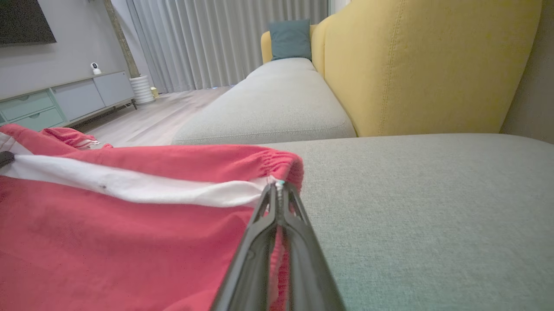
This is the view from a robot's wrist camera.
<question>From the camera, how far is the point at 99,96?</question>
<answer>2.28 m</answer>
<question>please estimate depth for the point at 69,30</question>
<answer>2.25 m</answer>
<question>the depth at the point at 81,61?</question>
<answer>2.40 m</answer>
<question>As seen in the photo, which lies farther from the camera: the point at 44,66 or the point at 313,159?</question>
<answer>the point at 44,66</answer>
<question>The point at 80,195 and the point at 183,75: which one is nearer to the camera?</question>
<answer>the point at 80,195</answer>
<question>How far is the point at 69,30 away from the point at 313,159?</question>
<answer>3.46 m</answer>
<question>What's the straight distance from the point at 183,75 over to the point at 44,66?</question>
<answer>1.85 m</answer>
